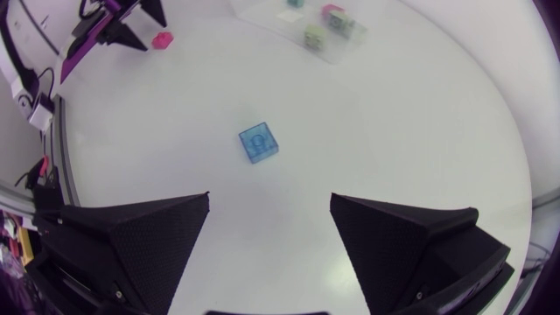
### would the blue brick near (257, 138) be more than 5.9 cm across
No.

